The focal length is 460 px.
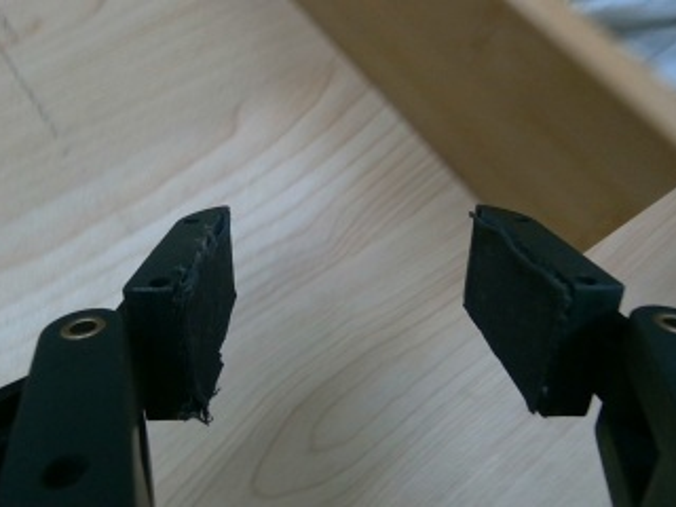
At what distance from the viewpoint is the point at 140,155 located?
17.9cm

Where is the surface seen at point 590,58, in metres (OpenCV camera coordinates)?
(0.065, -0.051, 0.120)

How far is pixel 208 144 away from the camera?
184mm

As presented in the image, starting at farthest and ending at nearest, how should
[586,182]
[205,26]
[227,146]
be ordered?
[205,26], [227,146], [586,182]

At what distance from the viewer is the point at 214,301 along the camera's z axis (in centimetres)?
9.1

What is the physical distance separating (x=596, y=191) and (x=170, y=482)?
15.3 cm

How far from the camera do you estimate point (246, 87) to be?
197mm

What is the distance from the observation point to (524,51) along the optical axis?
13.3 cm

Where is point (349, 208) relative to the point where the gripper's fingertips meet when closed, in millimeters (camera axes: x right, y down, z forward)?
(-1, -20, 66)

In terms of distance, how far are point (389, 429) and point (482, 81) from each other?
0.117 meters

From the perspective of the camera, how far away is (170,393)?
0.260 feet

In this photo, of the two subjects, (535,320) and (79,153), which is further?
(79,153)

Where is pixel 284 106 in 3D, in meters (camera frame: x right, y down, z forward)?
(-0.023, -0.063, 0.195)

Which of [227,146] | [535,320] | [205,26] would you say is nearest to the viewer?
[535,320]

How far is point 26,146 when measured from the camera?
0.177 metres

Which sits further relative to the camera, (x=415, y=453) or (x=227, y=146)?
(x=227, y=146)

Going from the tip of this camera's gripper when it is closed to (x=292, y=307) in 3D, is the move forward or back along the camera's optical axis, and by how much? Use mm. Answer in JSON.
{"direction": "forward", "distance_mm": 48}

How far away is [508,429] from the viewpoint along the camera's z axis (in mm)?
151

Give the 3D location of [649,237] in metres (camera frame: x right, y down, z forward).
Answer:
(0.124, -0.006, 0.186)

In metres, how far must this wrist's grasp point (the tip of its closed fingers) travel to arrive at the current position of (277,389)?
0.062

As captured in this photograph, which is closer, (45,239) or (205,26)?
(45,239)

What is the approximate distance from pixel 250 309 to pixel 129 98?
107 millimetres

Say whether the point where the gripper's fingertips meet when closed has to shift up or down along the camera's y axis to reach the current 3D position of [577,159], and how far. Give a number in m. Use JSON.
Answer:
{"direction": "up", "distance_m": 0.030}

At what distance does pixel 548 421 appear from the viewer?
15.4 centimetres

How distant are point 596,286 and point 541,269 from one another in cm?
1.0

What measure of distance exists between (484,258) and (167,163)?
13.1cm

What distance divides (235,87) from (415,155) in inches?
3.25
